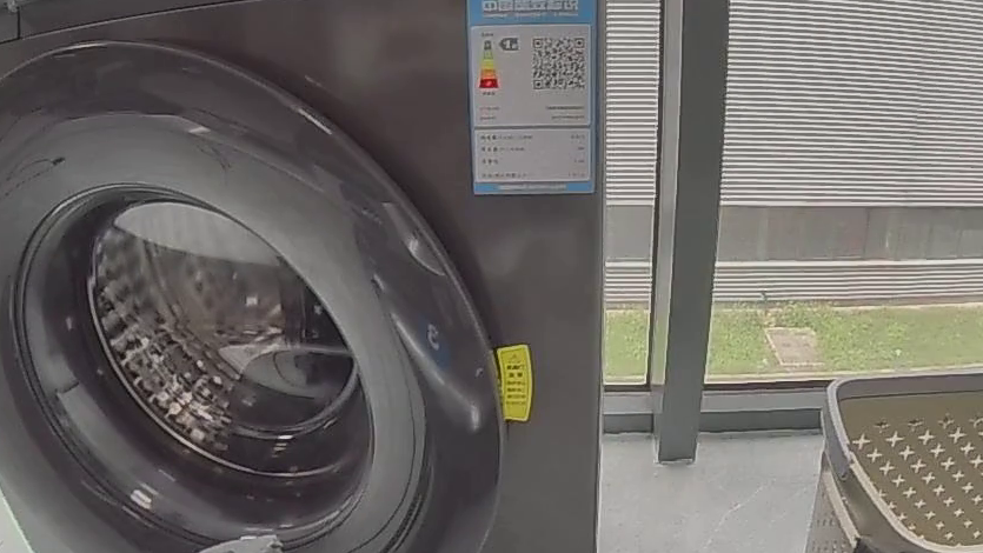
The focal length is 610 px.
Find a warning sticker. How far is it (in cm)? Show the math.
Position in the image: (530, 59)
Edges: (470, 91), (596, 91)
Apparent span = 596 - 470 = 126 px
Real span ≈ 6.7 cm
Distance from the camera = focal length · real span / apparent span = 610 · 6.7 / 126 = 32.4 cm
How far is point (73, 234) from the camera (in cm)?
38.1
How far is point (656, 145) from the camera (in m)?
0.926
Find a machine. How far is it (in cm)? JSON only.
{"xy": [239, 97], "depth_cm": 32.5}
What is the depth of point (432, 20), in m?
0.308
